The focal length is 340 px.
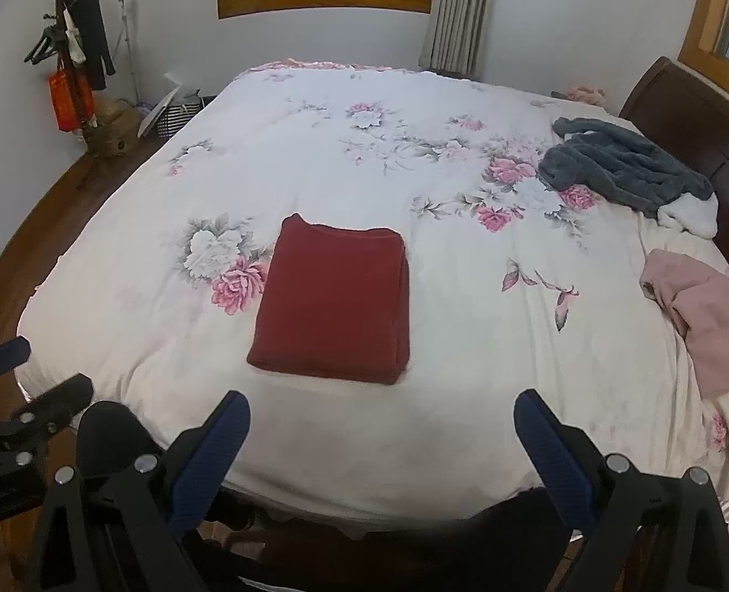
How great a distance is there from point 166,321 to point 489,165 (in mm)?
901

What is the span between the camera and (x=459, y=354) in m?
0.521

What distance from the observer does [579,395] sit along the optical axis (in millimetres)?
472

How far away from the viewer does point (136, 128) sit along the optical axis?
2050 millimetres

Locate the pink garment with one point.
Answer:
(708, 322)

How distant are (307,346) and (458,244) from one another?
377 mm

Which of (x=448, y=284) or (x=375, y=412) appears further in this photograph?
(x=448, y=284)

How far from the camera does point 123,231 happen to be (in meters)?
0.688

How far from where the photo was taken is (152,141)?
6.882 feet

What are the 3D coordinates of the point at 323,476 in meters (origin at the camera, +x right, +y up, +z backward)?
(-0.059, -0.249, -0.418)

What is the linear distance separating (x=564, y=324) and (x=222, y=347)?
609mm

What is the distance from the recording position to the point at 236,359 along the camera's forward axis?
1.655ft

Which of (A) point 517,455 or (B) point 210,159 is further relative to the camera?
(B) point 210,159

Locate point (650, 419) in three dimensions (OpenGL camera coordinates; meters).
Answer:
(0.529, -0.227, -0.426)

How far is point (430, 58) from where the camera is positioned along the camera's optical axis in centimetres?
160.4

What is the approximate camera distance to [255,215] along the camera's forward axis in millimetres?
713

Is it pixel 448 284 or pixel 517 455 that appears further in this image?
pixel 448 284

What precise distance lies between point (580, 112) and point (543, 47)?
0.726 meters
